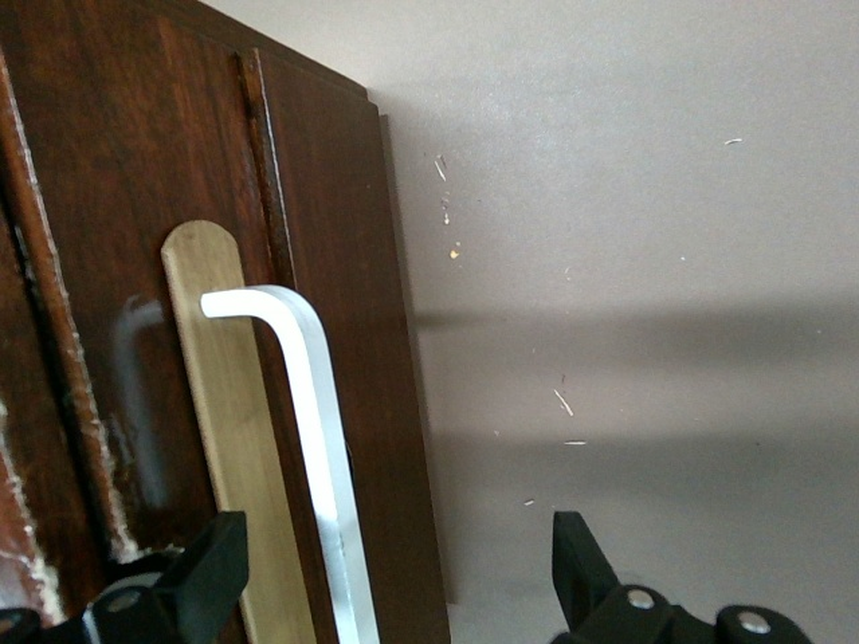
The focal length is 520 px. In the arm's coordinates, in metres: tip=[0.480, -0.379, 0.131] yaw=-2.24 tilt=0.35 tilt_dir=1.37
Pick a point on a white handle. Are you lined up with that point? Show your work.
White handle: pixel (297, 325)
Going straight down, the gripper lands at: (492, 379)
Error right in the image ≈ -0.024 m
Error up in the image ≈ 0.066 m
Image right, in the arm's axes = (cos(yaw), sin(yaw)) = (cos(-2.24), sin(-2.24)) = (-0.620, -0.784)
Image up, in the arm's axes = (-sin(yaw), cos(yaw)) = (0.784, -0.620)
Move = error right * image right + error up * image up = -0.024 * (-0.620, -0.784) + 0.066 * (0.784, -0.620) = (0.067, -0.022) m
Target = tip + move = (0.480, -0.379) + (0.067, -0.022) = (0.547, -0.401) m
Distance to move = sqrt(0.067^2 + (-0.022)^2) = 0.071 m
Lined up (within 0.02 m)? 0.071 >= 0.02, so no
